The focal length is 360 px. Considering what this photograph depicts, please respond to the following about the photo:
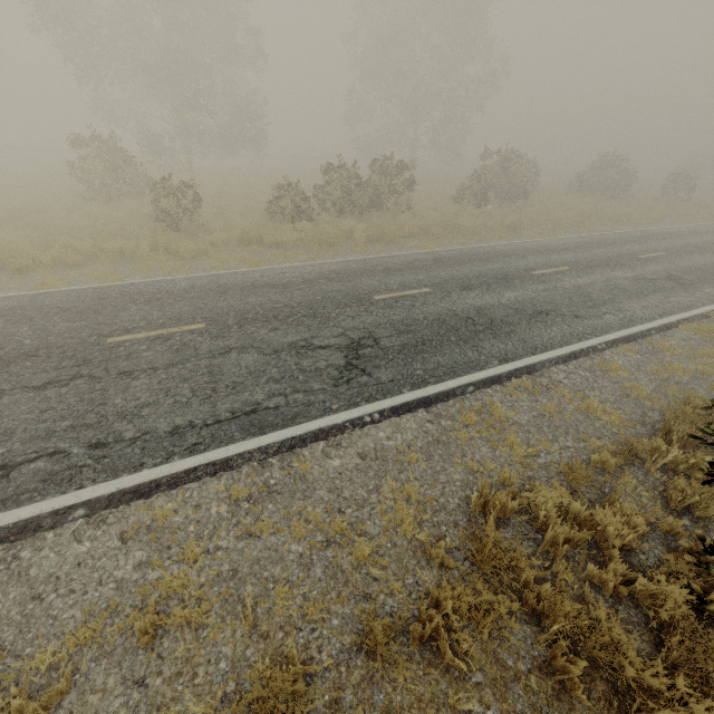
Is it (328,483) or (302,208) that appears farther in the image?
(302,208)

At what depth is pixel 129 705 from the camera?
110 inches

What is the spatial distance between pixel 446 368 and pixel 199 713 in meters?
5.55

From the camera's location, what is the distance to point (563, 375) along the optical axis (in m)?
7.02

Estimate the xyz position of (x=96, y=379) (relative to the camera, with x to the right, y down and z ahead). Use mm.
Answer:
(-4247, 373, 5820)

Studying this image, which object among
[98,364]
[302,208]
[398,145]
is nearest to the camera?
[98,364]

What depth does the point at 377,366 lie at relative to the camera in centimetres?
664

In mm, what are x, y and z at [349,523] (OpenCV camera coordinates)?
(-85, 1958, 4191)

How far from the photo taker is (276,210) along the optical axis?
16078 millimetres

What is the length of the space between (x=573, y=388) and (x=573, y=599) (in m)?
4.05

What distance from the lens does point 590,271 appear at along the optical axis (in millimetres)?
11953

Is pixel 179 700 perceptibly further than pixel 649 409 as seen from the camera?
No

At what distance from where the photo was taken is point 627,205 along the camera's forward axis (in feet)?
85.2

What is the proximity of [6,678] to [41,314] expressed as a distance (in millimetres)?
7157

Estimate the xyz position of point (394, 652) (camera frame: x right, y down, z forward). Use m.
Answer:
(0.33, 2.60, 3.14)

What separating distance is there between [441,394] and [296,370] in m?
2.58

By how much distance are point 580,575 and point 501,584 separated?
35.8 inches

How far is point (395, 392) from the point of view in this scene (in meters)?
6.08

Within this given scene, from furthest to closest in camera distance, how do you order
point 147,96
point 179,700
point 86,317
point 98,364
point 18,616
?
point 147,96
point 86,317
point 98,364
point 18,616
point 179,700

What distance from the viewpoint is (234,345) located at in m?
6.93

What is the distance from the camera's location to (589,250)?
14375 millimetres

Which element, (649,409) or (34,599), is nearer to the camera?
(34,599)
